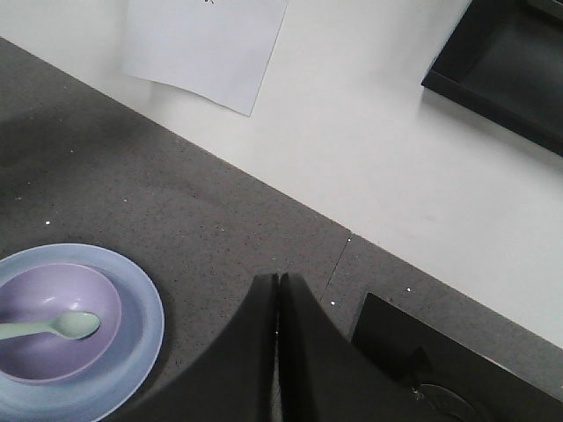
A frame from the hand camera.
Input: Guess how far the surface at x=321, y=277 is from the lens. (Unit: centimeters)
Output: 66.7 centimeters
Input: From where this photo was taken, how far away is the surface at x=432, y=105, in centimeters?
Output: 58.6 centimeters
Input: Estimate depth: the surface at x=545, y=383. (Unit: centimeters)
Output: 64.7 centimeters
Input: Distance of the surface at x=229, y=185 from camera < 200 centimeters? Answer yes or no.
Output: yes
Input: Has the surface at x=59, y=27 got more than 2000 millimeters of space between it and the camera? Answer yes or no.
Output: no
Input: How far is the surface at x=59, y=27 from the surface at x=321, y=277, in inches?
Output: 23.6 inches
